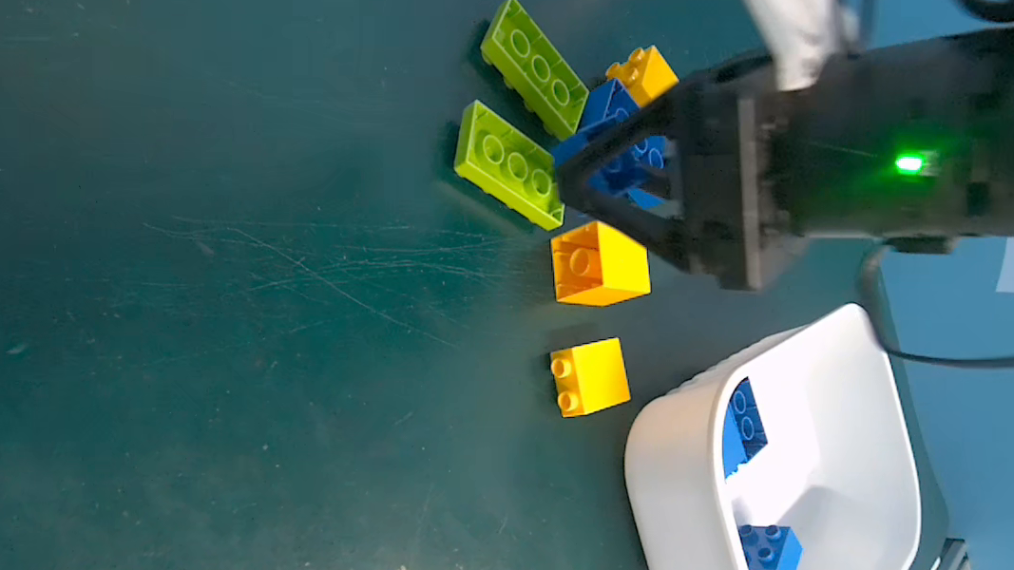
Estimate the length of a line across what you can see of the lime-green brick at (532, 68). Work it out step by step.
True span ≈ 6.5 cm
Opposite edges: (493, 19), (577, 125)
Span in the image = √((577 − 493)² + (125 − 19)²) = 135 px
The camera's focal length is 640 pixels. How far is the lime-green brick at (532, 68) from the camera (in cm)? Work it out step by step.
Depth = focal length × true span ÷ span in the image = 640 × 6.5 ÷ 135 = 30.8 cm
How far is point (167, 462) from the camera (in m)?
0.204
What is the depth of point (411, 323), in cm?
26.9
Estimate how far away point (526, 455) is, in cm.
30.2
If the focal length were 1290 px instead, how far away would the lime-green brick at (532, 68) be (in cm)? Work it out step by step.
Depth = focal length × true span ÷ span in the image = 1290 × 6.5 ÷ 135 = 62.1 cm
